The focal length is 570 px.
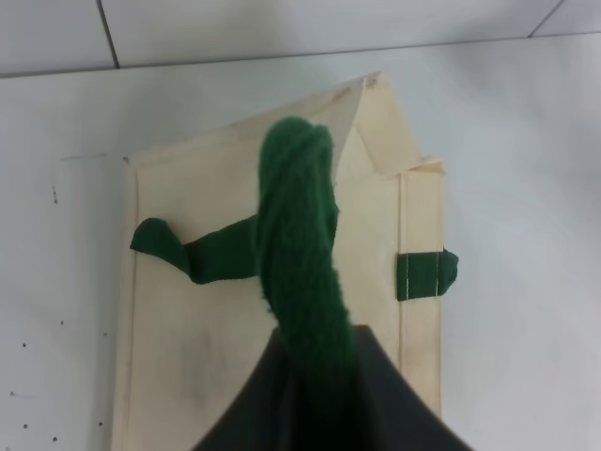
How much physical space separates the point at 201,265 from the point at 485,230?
0.261 meters

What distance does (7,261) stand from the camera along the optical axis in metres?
0.451

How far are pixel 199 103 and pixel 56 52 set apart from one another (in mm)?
119

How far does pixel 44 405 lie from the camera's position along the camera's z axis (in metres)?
0.434

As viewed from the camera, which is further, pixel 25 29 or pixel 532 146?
pixel 532 146

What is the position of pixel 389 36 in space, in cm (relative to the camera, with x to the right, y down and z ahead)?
(7.7, -17.7, 52.6)

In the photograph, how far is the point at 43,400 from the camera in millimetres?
435

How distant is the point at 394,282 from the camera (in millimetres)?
481

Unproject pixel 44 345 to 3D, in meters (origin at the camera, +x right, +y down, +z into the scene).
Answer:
(-0.201, 0.089, 0.443)

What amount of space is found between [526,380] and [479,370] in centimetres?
4.3

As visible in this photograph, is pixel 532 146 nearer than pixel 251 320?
No

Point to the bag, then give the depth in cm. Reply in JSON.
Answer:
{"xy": [216, 310], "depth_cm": 44.3}

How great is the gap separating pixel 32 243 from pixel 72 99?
0.127 meters

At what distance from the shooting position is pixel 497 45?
1.847 ft

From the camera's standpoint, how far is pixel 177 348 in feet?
1.452

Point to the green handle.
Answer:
(300, 244)

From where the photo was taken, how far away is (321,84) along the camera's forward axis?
1.722ft

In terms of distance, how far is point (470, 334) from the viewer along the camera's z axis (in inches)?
19.65

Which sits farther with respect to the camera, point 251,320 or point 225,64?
point 225,64
